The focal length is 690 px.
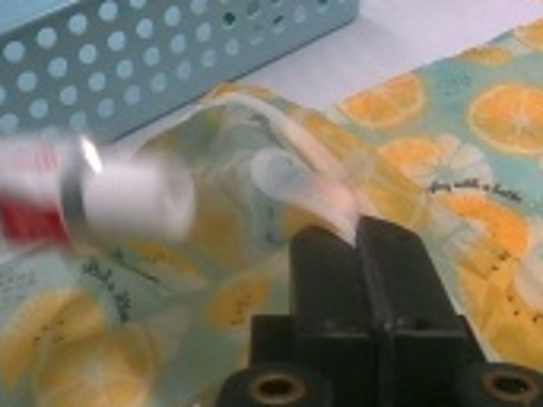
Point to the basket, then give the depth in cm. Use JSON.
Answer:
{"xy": [141, 14], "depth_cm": 31.9}

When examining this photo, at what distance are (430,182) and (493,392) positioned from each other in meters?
0.241

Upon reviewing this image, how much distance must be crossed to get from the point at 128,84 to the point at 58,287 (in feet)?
0.413

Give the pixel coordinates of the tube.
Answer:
(20, 198)

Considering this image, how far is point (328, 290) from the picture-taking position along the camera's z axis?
0.294ft

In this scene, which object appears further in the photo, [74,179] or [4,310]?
[4,310]

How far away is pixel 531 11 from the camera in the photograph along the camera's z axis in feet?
1.306

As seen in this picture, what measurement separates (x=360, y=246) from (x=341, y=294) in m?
0.020

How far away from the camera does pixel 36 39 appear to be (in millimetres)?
296

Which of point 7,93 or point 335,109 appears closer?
point 7,93

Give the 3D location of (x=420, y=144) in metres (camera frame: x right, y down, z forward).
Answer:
(0.069, -0.027, 0.320)

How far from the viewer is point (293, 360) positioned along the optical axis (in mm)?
81

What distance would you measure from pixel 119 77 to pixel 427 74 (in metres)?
0.152

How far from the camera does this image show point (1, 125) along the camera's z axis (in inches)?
12.25

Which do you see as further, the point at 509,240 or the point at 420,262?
the point at 509,240

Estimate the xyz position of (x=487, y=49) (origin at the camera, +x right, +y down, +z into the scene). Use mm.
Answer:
(112, -80, 359)

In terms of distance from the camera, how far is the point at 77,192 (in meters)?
0.165

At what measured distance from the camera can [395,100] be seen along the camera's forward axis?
0.341m

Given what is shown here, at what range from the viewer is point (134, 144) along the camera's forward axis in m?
0.354
